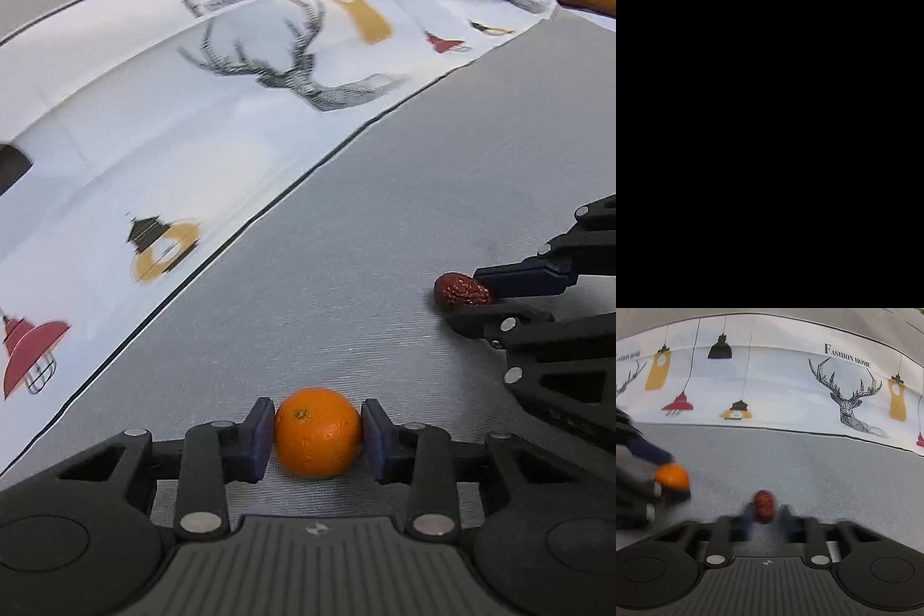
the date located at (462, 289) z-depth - 17 cm.
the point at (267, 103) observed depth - 35 cm.
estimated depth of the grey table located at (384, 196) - 25 cm.
